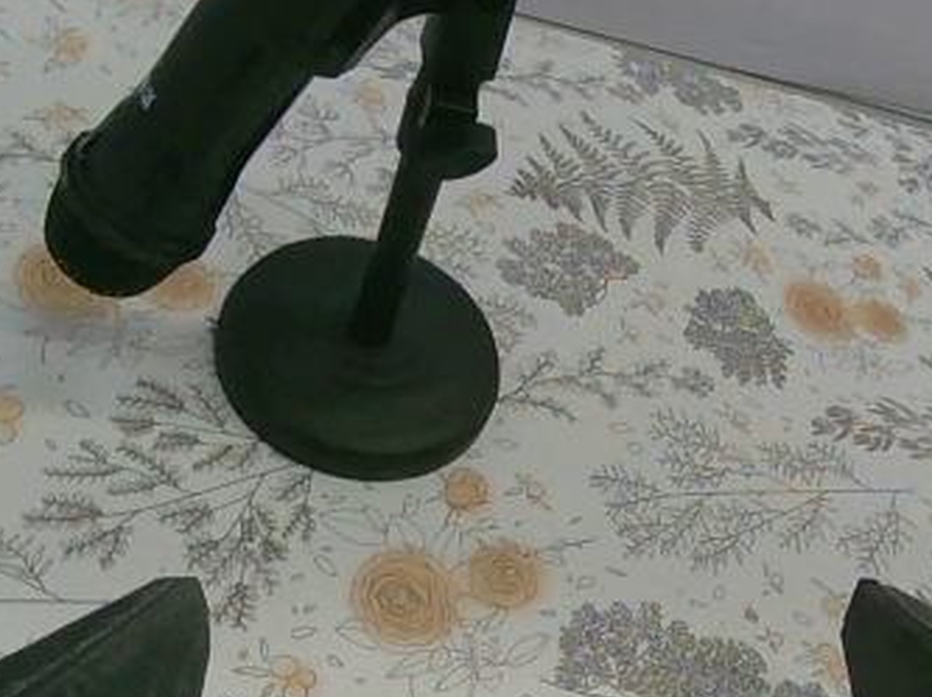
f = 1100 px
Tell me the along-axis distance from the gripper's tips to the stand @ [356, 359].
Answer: about 8.9 inches
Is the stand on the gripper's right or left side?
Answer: left
